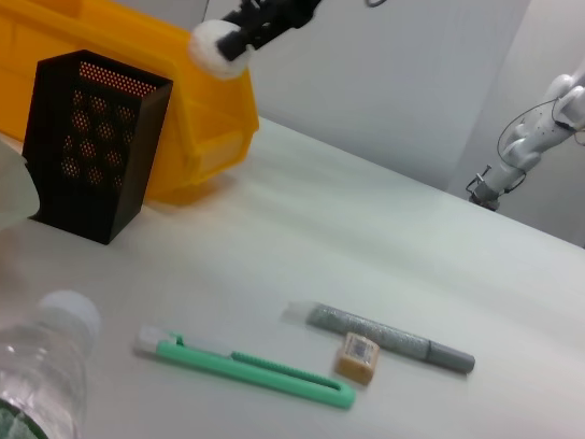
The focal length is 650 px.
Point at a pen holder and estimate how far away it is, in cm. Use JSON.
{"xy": [98, 109], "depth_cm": 42.4}
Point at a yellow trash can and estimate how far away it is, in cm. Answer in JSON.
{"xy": [36, 24], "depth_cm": 52.6}
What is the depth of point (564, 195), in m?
2.41
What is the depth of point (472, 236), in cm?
72.6
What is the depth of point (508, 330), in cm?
53.5
